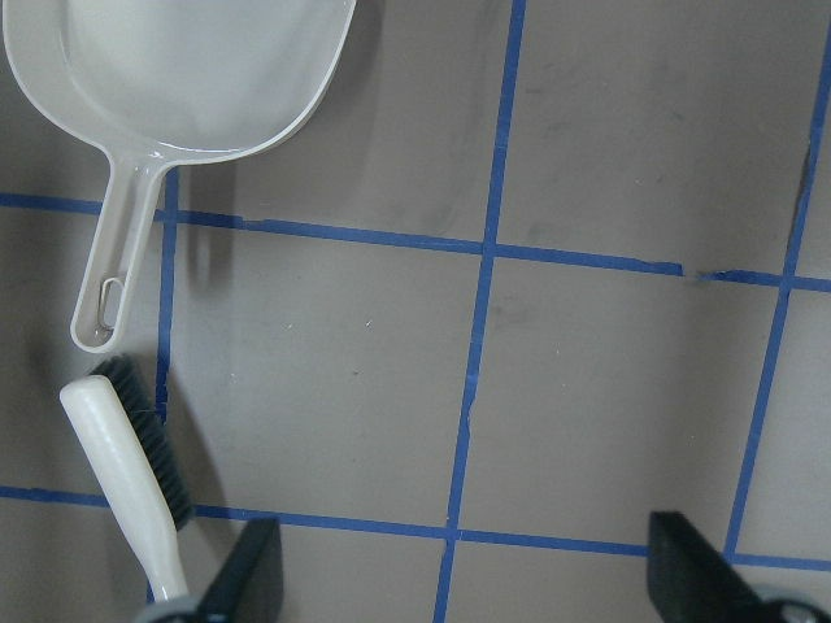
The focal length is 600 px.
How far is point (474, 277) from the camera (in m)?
0.47
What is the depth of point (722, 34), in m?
0.44
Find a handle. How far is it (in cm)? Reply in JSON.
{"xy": [108, 286], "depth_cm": 38.5}
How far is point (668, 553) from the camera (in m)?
0.13
